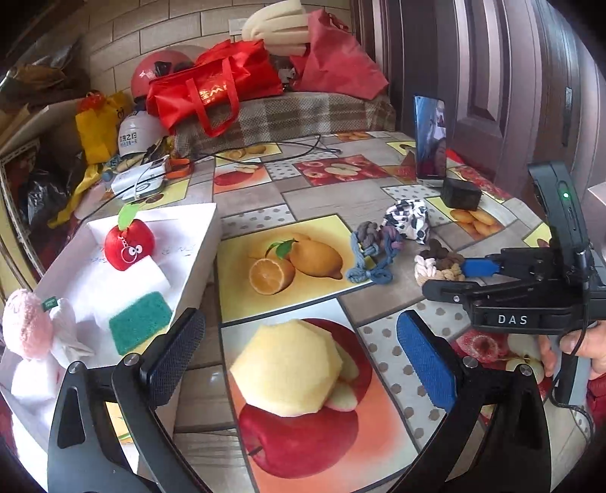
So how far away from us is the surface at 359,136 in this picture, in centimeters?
Roughly 56.3cm.
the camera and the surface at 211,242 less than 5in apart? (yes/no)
No
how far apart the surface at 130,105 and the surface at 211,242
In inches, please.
roughly 34.3in
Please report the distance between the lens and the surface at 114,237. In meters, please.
About 0.202m from the camera.
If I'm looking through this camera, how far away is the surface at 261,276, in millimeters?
The depth is 220mm.
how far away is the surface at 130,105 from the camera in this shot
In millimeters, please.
It's roughly 598mm from the lens.
